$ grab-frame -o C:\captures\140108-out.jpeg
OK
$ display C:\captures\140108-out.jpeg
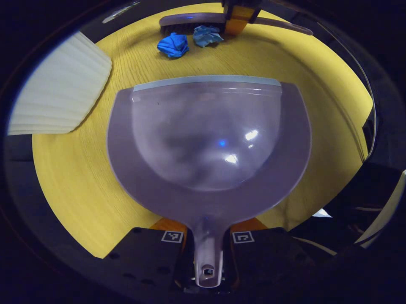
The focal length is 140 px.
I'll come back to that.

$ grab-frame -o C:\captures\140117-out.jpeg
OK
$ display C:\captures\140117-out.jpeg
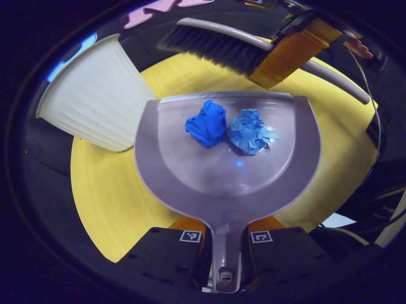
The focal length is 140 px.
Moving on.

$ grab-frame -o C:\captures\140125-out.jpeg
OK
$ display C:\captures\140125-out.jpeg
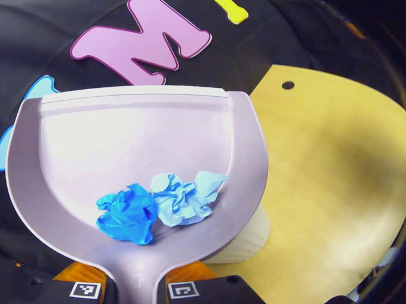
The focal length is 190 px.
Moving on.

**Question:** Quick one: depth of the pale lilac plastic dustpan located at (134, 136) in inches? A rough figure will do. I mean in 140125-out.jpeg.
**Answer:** 6

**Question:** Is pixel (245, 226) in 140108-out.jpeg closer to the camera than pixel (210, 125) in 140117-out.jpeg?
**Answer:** yes

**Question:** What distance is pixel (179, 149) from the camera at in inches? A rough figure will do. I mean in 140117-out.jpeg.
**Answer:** 6

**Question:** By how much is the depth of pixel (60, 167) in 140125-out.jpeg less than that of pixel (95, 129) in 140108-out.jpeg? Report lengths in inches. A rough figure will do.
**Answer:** 2

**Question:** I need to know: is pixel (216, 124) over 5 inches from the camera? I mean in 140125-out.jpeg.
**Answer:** yes

